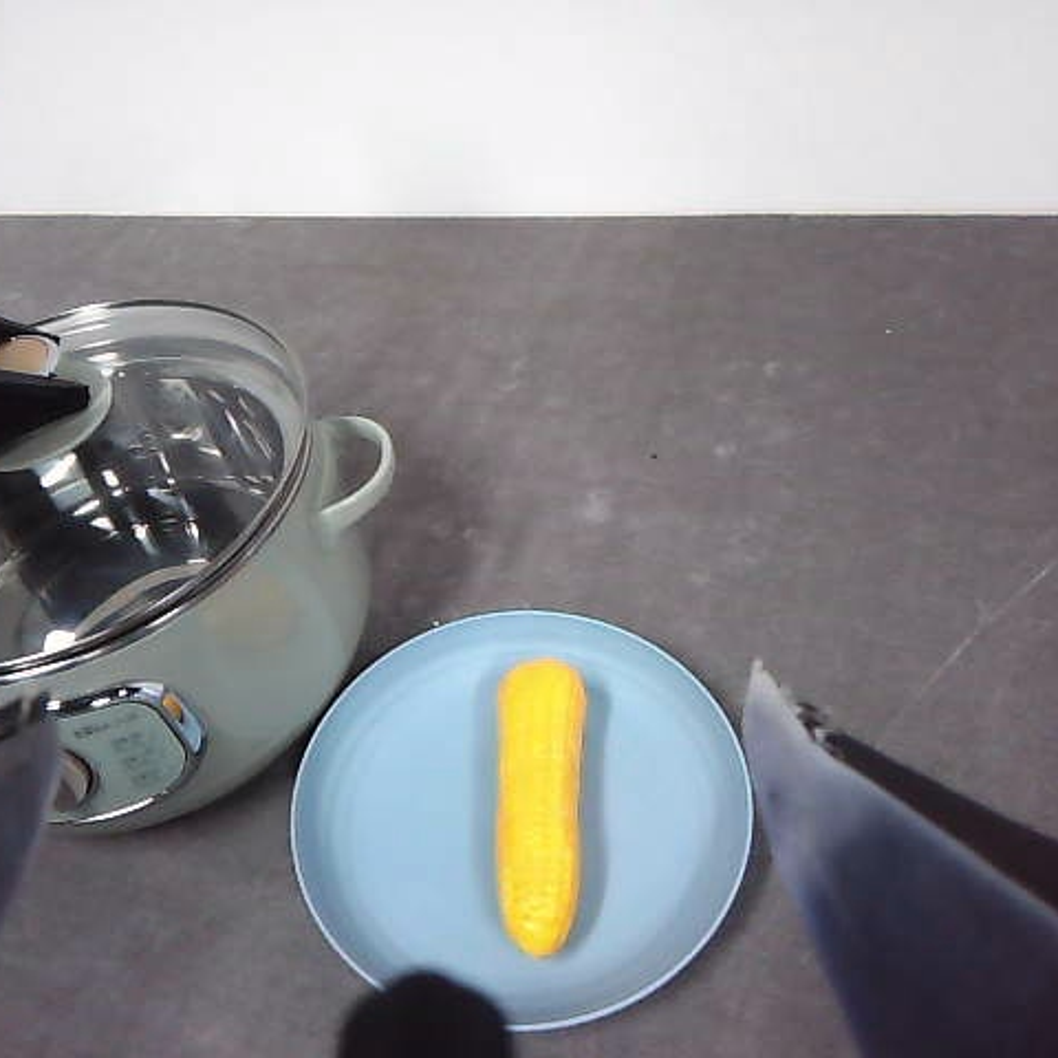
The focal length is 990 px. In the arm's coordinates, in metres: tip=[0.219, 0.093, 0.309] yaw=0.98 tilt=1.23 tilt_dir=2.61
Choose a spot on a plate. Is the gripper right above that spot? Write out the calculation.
Plate: at (373, 825)
Spot straight below the gripper: below the image
Gap right in the image ≈ -0.060 m
Gap up in the image ≈ 0.170 m
Image right, in the arm's axes = (cos(yaw), sin(yaw)) = (cos(0.98), sin(0.98)) = (0.557, 0.830)
Image up, in the arm's axes = (-sin(yaw), cos(yaw)) = (-0.830, 0.557)
Move = gap right × image right + gap up × image up = -0.060 × (0.557, 0.830) + 0.170 × (-0.830, 0.557) = (-0.175, 0.045) m
Goal = tip + move = (0.219, 0.093) + (-0.175, 0.045) = (0.044, 0.138) m
Distance to move = √((-0.175)² + 0.045²) = 0.181 m
Lined up (within 0.02 m)? 0.181 ≥ 0.02, so no
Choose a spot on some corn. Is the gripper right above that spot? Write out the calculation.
Corn: at (543, 803)
Spot straight below the gripper: below the image
Gap right in the image ≈ 0.018 m
Gap up in the image ≈ 0.151 m
Image right, in the arm's axes = (cos(yaw), sin(yaw)) = (cos(0.98), sin(0.98)) = (0.557, 0.830)
Image up, in the arm's axes = (-sin(yaw), cos(yaw)) = (-0.830, 0.557)
Move = gap right × image right + gap up × image up = 0.018 × (0.557, 0.830) + 0.151 × (-0.830, 0.557) = (-0.115, 0.099) m
Goal = tip + move = (0.219, 0.093) + (-0.115, 0.099) = (0.104, 0.192) m
Distance to move = √((-0.115)² + 0.099²) = 0.152 m
Lined up (within 0.02 m)? 0.152 ≥ 0.02, so no
